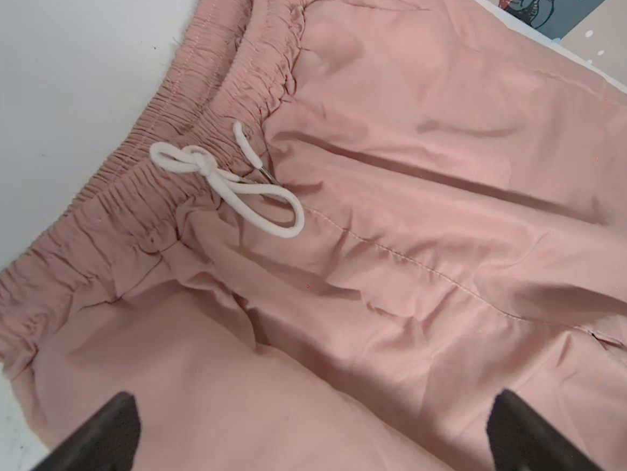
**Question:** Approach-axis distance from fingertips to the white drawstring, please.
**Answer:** Still 13.0 centimetres.

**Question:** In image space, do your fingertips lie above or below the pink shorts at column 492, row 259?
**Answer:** In the photo, the fingertips are below the pink shorts at column 492, row 259.

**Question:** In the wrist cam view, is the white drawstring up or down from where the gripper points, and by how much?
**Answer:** Just 1.6 centimetres up.

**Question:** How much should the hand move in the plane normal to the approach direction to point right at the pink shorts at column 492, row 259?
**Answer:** It's 13.6 centimetres right and 6.9 centimetres down.

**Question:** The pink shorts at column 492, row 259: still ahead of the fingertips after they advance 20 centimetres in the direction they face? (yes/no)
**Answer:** No

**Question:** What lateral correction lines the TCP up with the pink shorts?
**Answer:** About 13.6 centimetres right, I think.

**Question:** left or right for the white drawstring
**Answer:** That's left.

